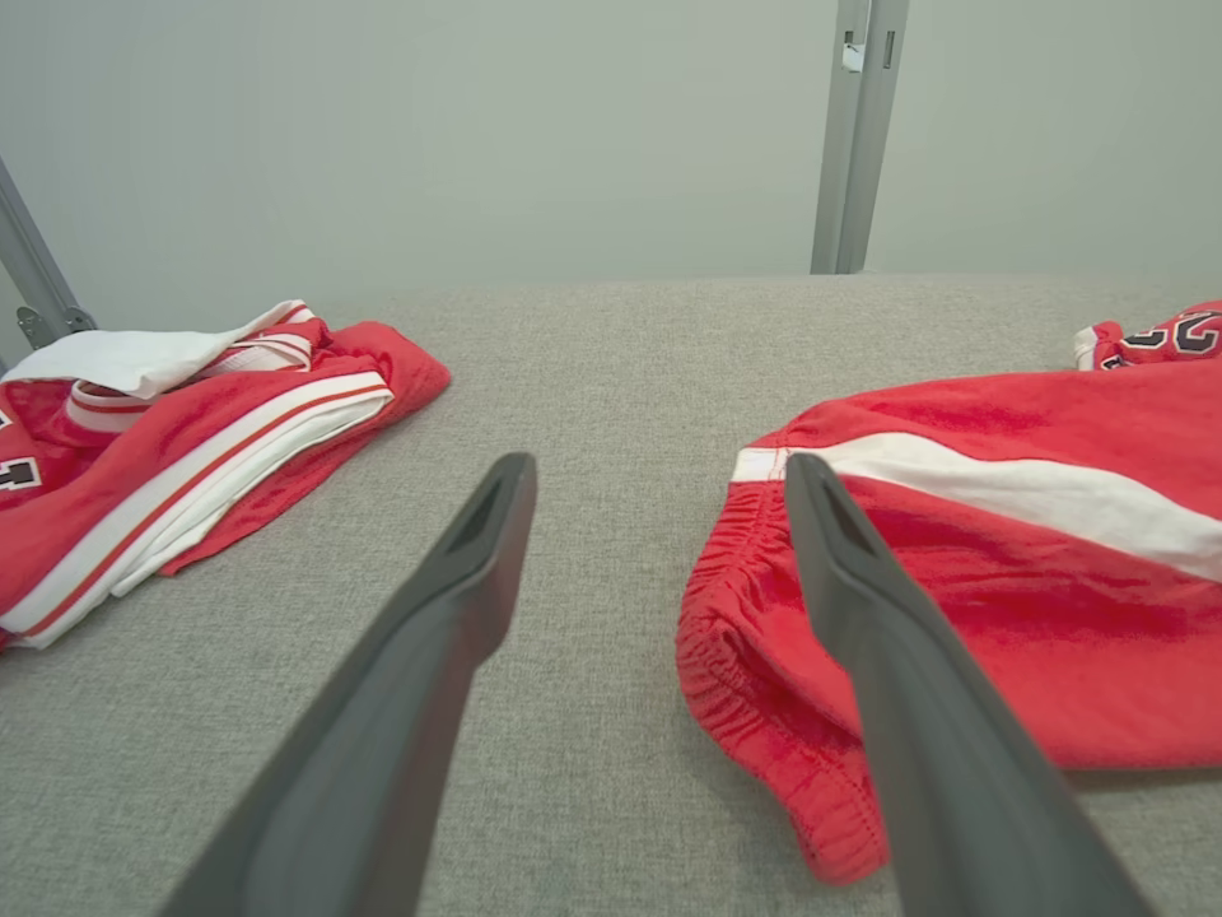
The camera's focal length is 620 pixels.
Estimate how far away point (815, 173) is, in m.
0.709
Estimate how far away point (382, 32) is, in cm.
62.8
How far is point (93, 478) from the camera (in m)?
0.230
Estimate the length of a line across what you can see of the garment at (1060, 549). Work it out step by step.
Physical size ≈ 12.8 cm
Edge pixels: (1020, 374), (1111, 767)
Apparent size = √((1111 − 1020)² + (767 − 374)²) = 403 px
